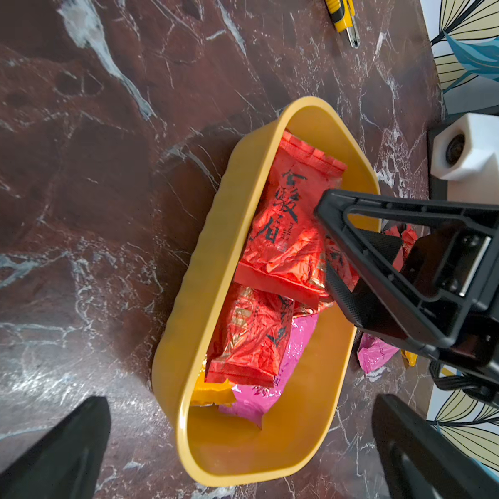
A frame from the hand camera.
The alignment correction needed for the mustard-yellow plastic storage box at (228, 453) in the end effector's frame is 0.3 in left and 4.5 in down.
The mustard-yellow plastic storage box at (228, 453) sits 4.9 in from the gripper's fingertips.
